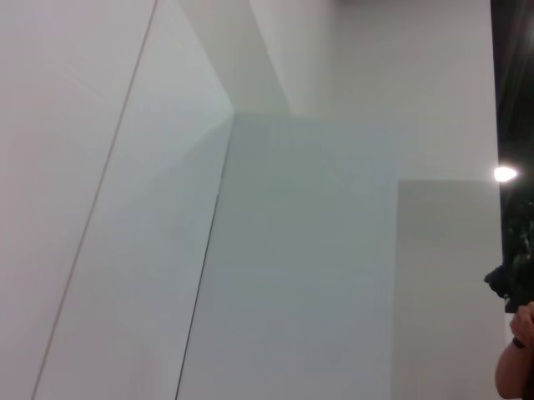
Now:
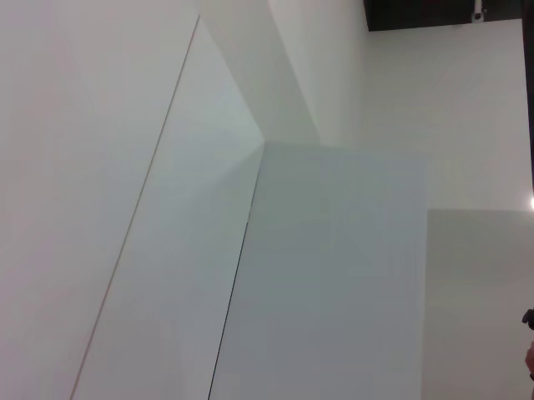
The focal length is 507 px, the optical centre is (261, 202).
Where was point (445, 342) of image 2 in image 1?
[411, 309]
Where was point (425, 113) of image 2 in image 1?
[393, 84]
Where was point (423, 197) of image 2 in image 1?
[393, 168]
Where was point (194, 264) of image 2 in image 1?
[164, 239]
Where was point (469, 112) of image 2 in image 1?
[436, 83]
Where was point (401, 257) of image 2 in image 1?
[371, 229]
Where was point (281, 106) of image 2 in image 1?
[250, 75]
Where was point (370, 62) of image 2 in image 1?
[339, 31]
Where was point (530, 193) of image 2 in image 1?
[493, 163]
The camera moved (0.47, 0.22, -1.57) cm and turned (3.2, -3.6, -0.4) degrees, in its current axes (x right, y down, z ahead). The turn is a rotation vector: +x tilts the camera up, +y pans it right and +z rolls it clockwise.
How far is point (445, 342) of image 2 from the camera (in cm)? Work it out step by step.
Match in image 1: (411, 309)
Lens distortion: small
With the camera's turn undone = (411, 309) rotated by (-3.2, 3.6, 0.4) degrees = (448, 343)
Parallax in x = 448 - 445 = 3 px, too small to triangulate
Estimated depth ~ 183.4 cm
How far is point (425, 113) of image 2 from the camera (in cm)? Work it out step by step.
Match in image 1: (393, 84)
Lens distortion: small
With the camera's turn undone = (393, 84) rotated by (-3.2, 3.6, 0.4) degrees = (427, 113)
Parallax in x = 427 - 425 = 2 px, too small to triangulate
Estimated depth ~ 230.4 cm
